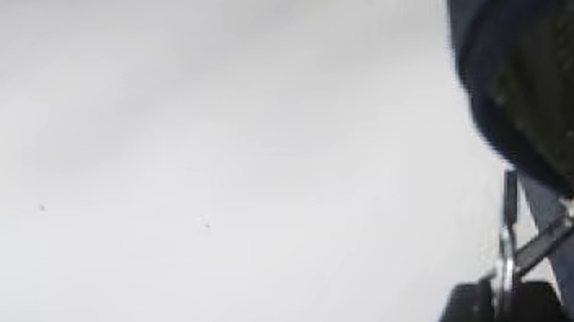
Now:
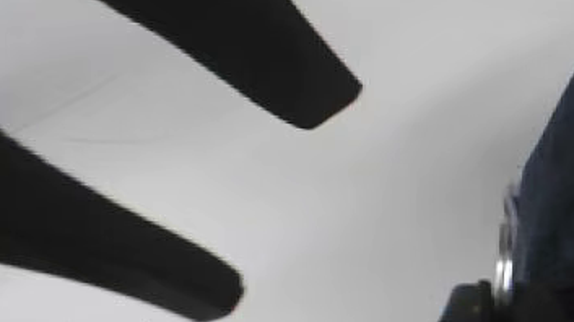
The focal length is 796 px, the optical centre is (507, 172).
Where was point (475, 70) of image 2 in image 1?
out of view
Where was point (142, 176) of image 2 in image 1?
[26, 42]
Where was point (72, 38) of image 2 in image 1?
out of view
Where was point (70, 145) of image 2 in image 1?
out of view
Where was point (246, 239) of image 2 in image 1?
[153, 96]
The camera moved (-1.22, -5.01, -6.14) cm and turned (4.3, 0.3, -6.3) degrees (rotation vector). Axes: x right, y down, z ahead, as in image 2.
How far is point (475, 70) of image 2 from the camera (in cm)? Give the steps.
Match in image 1: out of view, so can't triangulate
Depth ≈ 40.6 cm
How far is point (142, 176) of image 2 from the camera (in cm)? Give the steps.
Match in image 1: (26, 42)
Lens distortion: small
With the camera's turn undone = (26, 42) rotated by (-4.3, -0.3, 6.3) degrees = (40, 51)
Shift in y = 51 - 176 = -125 px
Pixels from centre = 51 - 172 = -121 px
Depth = (focal length · move down - pixels from centre · move ahead) / shift = (796 · (-5.01) - (-121) · (-6.14)) / (-125) = (-3987.96 - 742.94) / (-125) = -4730.9 / (-125) = 37.8 cm
